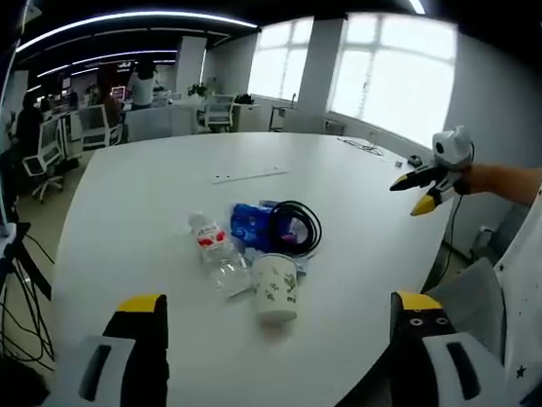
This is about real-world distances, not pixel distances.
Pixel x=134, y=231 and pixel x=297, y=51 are 12.9 feet apart.
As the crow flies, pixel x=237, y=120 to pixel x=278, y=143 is 8.4 feet.
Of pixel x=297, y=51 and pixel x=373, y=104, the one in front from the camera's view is pixel x=373, y=104.
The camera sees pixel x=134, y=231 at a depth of 1.2 feet.
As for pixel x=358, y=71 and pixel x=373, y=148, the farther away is pixel x=358, y=71.
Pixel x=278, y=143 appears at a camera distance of 3.6 feet.
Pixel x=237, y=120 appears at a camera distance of 10.9 feet.
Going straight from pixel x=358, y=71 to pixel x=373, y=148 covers 5.0 feet.
